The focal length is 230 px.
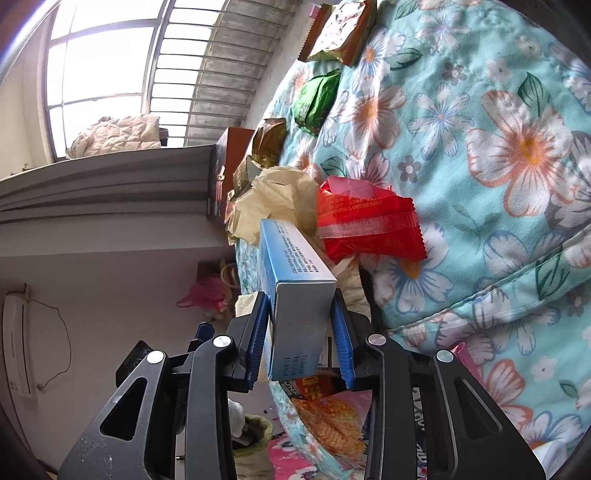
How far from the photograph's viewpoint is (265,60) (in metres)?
1.553

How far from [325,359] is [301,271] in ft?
0.317

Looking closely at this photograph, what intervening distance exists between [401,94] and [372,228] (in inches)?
3.95

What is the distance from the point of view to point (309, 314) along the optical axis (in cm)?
10.8

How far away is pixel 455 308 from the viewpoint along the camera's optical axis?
111 millimetres

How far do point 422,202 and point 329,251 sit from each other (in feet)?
0.292

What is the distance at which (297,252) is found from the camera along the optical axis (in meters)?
0.136

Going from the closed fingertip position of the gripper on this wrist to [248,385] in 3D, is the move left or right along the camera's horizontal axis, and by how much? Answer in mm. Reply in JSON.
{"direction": "left", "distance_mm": 20}

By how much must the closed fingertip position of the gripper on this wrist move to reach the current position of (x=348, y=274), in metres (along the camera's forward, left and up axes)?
(0.048, -0.035, 0.012)

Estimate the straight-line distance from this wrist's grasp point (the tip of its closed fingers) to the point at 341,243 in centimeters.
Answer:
6.4

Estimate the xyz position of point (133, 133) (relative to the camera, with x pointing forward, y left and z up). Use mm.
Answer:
(1284, 1359, 874)

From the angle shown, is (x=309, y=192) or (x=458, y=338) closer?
(x=458, y=338)

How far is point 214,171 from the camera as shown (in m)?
1.168

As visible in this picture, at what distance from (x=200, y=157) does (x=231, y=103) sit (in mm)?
1048

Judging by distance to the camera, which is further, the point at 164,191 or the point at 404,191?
the point at 164,191

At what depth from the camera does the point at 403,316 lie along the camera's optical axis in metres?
0.146

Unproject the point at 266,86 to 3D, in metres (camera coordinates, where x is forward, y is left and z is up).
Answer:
(1.597, 0.311, 1.336)

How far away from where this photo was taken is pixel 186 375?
0.207 ft

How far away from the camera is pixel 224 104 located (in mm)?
1826

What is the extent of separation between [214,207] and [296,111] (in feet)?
3.384

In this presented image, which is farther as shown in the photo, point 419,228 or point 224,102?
point 224,102

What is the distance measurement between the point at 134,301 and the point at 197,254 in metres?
0.644

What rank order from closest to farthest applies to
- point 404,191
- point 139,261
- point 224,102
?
point 404,191
point 139,261
point 224,102

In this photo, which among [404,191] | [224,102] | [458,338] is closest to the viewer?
[458,338]

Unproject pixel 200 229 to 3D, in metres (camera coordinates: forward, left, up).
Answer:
(1.325, 0.646, 0.082)

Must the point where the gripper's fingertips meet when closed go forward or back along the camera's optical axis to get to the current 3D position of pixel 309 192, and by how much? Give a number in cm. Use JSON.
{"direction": "forward", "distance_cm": 9.1}

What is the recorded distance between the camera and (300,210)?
0.229m
